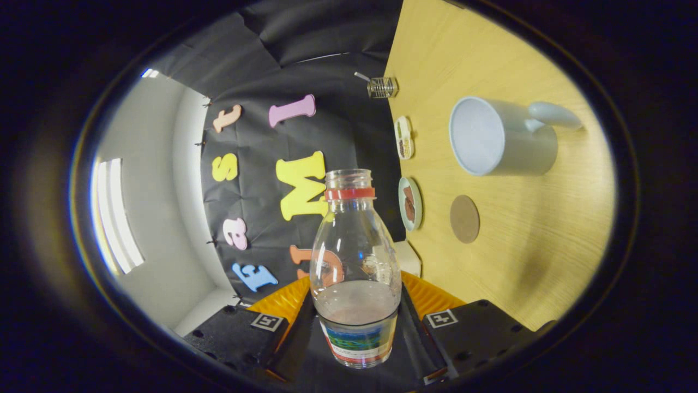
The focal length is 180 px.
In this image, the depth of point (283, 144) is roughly 34 inches.
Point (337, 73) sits 29 inches from the camera.
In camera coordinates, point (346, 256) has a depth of 4 inches.
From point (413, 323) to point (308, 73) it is 48 inches.
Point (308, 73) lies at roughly 30 inches from the camera.
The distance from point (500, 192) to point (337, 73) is 41 inches.
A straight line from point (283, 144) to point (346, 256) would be 37 inches long.
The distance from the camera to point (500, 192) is 7 inches.
